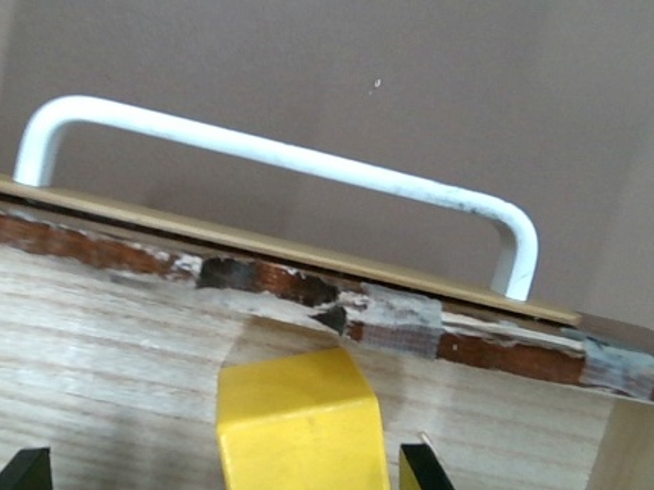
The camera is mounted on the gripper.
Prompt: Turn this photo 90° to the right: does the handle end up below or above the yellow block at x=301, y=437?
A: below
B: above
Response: B

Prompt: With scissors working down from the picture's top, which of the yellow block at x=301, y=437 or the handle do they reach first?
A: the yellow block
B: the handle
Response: B

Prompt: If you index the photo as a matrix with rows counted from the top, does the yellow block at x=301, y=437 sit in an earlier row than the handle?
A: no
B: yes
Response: A

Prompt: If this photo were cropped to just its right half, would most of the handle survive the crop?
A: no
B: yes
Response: A

